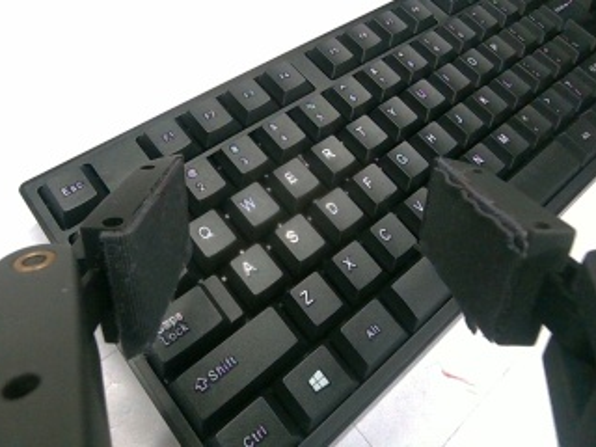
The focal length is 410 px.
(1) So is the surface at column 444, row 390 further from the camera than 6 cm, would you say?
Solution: yes
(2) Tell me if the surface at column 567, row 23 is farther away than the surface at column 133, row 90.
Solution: yes
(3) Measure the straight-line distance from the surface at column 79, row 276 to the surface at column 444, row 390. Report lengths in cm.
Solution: 12.7
